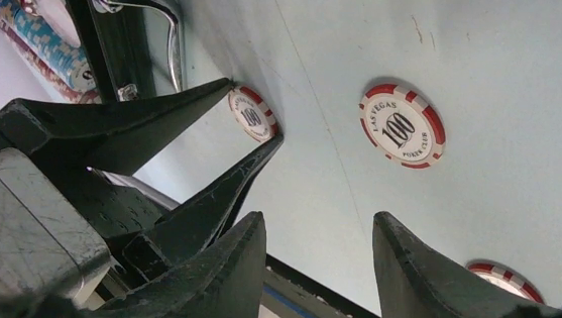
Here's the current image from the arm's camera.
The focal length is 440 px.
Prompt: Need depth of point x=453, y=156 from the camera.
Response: Approximately 6.5 in.

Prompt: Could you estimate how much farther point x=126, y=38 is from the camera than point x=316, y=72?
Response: Point x=126, y=38 is 3.4 in farther back.

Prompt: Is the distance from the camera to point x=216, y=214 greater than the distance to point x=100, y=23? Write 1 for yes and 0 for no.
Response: 0

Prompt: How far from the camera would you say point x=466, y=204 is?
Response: It's roughly 7.0 in from the lens.

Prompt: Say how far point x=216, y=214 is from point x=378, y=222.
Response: Best guess: 3.7 in.

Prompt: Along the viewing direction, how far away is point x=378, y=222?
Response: Close to 5.0 in.

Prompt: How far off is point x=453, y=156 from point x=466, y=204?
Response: It comes to 1.0 in.

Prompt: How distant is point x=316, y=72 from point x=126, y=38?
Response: Just about 5.7 in.

